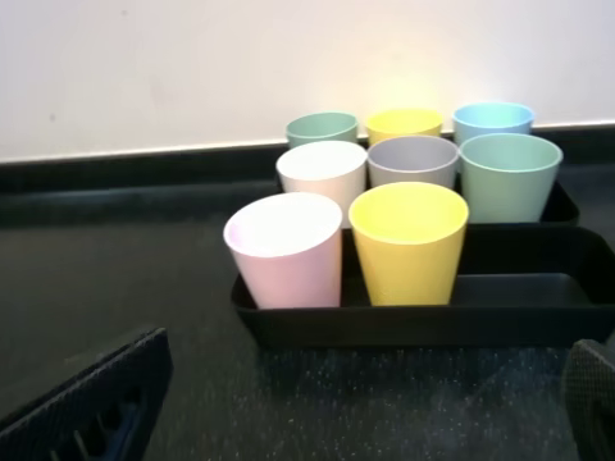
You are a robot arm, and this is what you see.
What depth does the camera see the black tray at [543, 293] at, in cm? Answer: Looks like 34.5 centimeters.
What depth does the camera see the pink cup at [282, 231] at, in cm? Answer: Looks like 33.4 centimeters.
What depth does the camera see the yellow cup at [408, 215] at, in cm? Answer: Looks like 33.7 centimeters.
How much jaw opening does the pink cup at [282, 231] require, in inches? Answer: I'd put it at 2.9 inches.
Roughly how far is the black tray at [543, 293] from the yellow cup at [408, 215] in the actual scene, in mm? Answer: It comes to 132 millimeters.
